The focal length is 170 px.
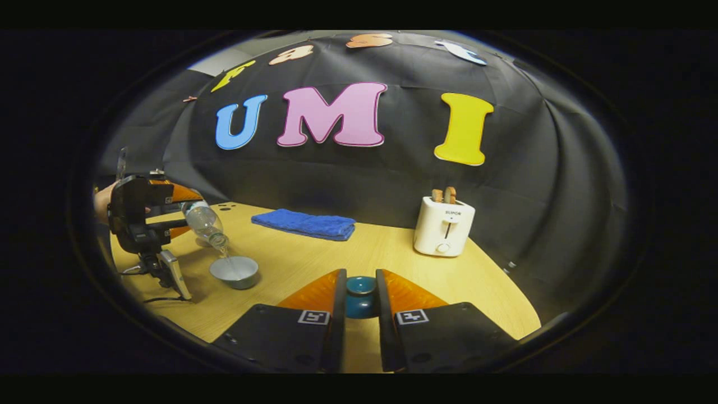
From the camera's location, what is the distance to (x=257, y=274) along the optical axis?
0.254 metres

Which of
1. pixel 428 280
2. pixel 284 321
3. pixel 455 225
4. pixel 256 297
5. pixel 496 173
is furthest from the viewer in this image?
pixel 496 173

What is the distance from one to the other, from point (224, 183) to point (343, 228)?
2.399ft

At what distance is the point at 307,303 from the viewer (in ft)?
0.276

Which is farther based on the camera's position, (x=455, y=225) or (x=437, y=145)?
(x=437, y=145)

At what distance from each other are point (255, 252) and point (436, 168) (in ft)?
1.873

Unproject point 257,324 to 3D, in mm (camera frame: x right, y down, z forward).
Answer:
(-47, 57, 48)

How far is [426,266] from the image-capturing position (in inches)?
13.43

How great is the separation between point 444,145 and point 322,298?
53.5 centimetres

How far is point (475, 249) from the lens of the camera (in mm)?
429

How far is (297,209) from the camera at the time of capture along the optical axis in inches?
25.32

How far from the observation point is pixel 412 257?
38.8 centimetres

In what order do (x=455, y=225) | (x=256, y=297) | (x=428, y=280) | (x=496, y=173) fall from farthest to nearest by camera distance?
(x=496, y=173) > (x=455, y=225) > (x=428, y=280) > (x=256, y=297)

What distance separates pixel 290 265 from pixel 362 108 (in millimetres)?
523

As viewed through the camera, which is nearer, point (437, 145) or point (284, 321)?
point (284, 321)

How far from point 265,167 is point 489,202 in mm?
866

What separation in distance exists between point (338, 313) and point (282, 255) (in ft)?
1.044

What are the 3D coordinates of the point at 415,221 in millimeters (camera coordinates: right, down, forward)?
(199, 25, 577)

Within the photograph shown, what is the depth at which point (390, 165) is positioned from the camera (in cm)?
50.2

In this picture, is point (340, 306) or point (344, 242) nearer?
point (340, 306)

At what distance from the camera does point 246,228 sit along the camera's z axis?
1.501 ft

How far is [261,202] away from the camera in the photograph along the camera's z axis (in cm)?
66.6

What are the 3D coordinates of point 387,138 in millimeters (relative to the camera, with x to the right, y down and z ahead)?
(84, -265, 458)
